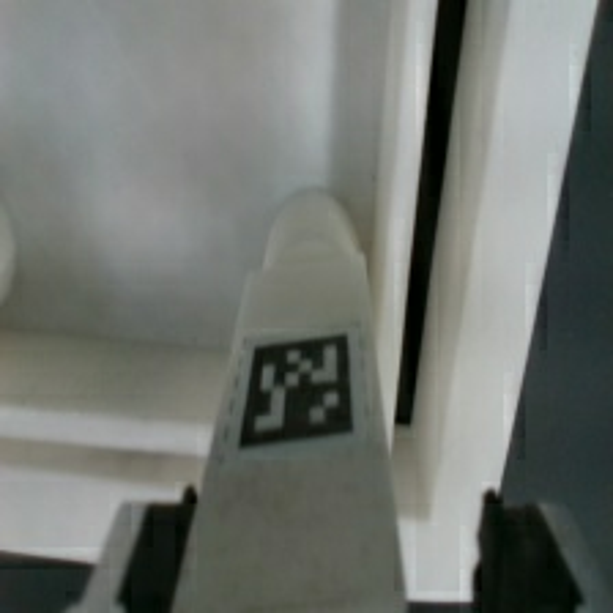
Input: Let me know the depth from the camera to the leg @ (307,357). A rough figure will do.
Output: 0.09m
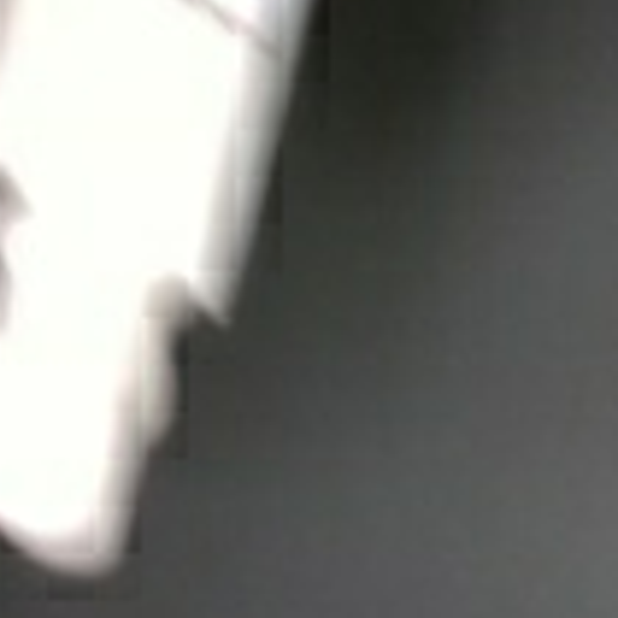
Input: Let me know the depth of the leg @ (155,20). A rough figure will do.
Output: 0.11m
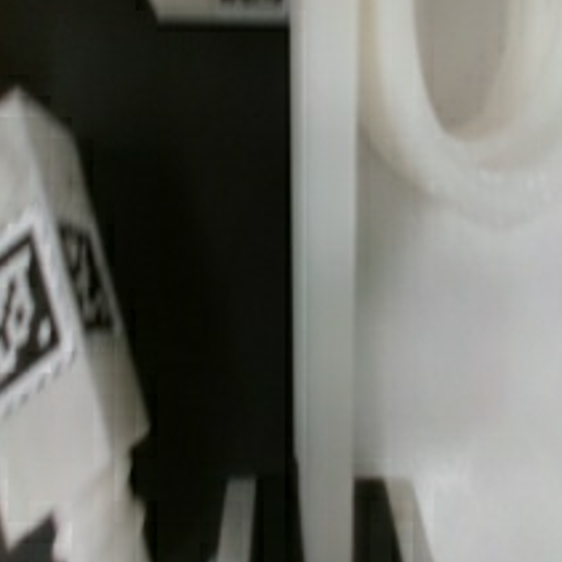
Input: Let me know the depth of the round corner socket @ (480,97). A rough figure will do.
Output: 0.10m
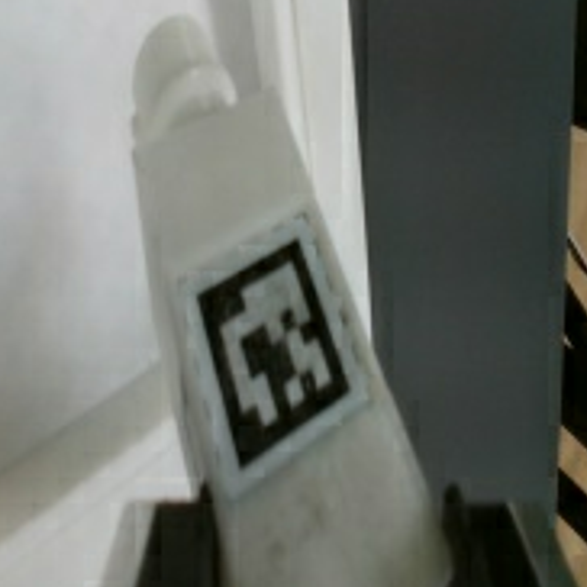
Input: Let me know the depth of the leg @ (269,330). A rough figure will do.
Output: 0.08m
